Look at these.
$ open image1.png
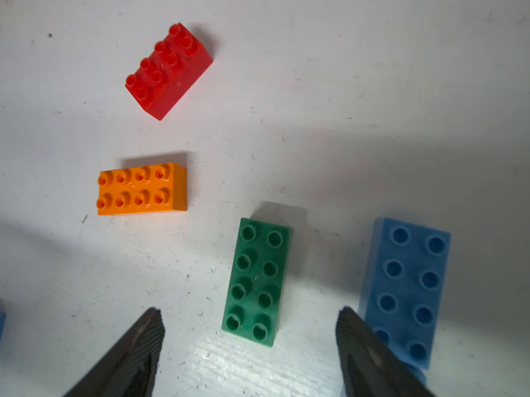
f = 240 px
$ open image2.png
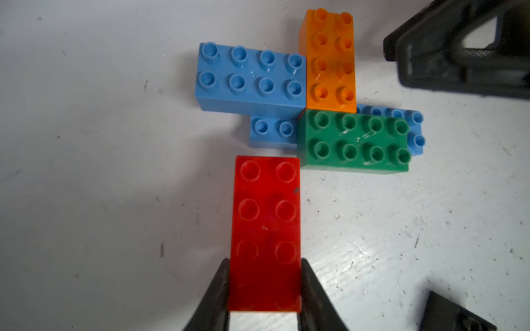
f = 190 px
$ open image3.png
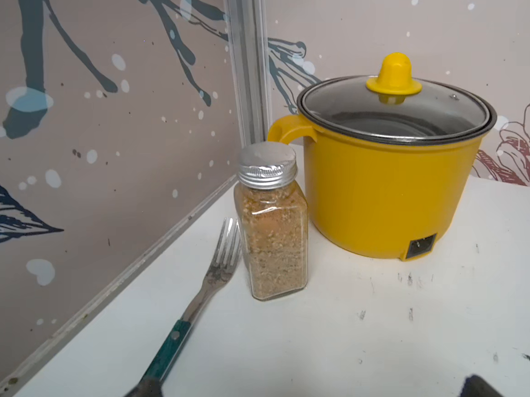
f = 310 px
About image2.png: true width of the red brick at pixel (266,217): 31 mm
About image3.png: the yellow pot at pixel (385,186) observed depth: 243 mm
